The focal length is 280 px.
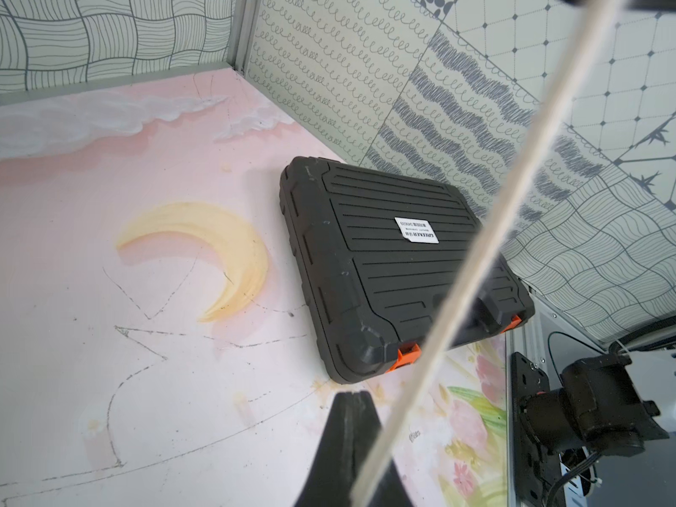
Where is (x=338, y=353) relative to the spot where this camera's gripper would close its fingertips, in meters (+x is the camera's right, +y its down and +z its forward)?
(-0.004, 0.044, 0.185)

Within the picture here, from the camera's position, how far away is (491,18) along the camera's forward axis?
0.421 m

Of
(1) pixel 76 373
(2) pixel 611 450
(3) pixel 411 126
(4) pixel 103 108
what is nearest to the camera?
(1) pixel 76 373

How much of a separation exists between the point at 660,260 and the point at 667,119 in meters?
0.248

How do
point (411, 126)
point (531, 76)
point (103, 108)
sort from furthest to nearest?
point (411, 126), point (531, 76), point (103, 108)

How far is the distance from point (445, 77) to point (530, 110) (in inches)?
6.01

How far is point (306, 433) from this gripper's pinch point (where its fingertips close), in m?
0.217

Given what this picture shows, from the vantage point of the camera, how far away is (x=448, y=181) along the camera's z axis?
0.584 m

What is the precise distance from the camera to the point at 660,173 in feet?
1.406

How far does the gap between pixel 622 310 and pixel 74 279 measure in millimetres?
898

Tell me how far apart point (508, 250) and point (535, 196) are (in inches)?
4.99

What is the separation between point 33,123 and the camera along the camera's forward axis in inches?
13.04

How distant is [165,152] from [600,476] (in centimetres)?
75.0

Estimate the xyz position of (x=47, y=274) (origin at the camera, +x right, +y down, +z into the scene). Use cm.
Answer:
(-25.1, 1.7, 26.1)

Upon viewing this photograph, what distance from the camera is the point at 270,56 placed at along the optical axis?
0.606 meters

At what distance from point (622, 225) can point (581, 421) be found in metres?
0.373

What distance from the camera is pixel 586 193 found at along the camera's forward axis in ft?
1.596

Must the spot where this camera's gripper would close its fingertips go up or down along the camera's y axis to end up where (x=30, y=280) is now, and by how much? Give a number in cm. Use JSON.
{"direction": "up", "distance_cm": 2.7}

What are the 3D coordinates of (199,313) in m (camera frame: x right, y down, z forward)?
(-0.139, 0.057, 0.297)

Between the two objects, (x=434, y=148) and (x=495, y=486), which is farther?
(x=434, y=148)

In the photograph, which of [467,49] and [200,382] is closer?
[200,382]

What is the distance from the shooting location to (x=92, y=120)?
367 millimetres

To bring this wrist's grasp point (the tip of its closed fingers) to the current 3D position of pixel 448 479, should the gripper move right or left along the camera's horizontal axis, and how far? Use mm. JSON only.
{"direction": "right", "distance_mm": 116}

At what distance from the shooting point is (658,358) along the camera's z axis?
11.13 inches

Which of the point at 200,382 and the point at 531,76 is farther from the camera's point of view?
the point at 531,76

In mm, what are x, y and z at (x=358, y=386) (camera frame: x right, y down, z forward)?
(25, 142, 326)

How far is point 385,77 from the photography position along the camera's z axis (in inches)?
20.90
